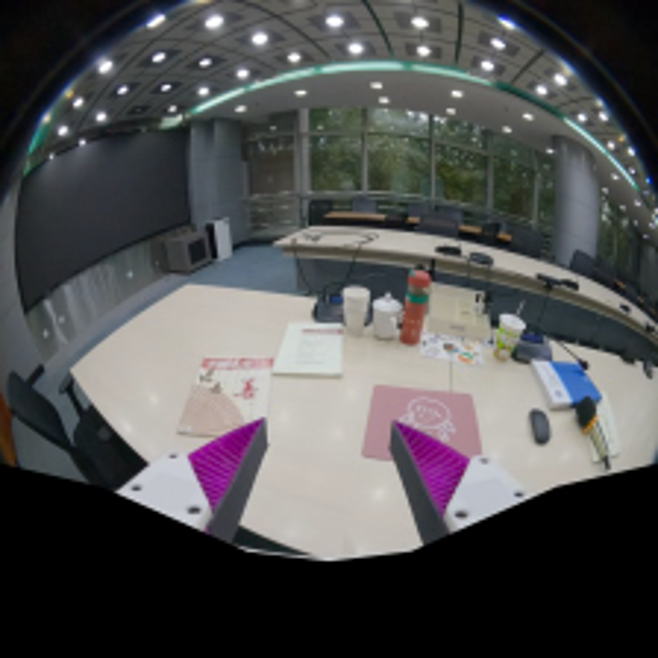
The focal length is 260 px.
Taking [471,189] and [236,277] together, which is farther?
[471,189]

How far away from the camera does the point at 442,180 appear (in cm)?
412.6

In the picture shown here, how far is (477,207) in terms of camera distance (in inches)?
161.18

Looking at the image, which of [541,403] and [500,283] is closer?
[541,403]

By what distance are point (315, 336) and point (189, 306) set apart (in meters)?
0.644

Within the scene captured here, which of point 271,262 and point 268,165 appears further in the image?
point 268,165

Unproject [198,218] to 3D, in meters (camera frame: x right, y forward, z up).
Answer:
(-2.407, 3.967, 2.008)

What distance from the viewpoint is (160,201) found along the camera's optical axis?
3.091m

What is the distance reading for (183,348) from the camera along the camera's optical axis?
2.512ft

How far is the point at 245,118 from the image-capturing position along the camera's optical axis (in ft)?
12.506

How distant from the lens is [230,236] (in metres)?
4.701

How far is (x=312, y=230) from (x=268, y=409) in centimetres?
219.8

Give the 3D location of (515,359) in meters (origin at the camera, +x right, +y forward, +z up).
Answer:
(0.607, 0.671, -0.103)

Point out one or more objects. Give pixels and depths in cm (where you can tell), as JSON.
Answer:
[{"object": "pale table", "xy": [177, 348], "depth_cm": 76.6}, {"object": "white paper", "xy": [309, 353], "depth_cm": 72.1}, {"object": "red can", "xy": [415, 318], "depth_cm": 72.5}, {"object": "small dark oval mouse", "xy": [539, 427]}]

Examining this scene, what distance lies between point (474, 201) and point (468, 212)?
0.316m

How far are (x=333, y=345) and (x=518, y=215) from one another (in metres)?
5.591

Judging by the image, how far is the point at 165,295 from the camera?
308.0 cm

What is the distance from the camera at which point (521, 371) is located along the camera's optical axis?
627 mm
